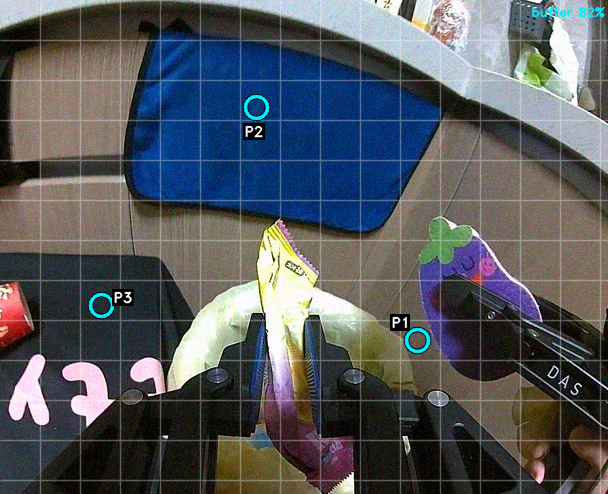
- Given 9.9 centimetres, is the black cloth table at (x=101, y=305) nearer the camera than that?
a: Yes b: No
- b
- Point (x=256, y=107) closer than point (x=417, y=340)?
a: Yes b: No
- a
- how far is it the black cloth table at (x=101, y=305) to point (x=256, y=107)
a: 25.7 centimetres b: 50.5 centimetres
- a
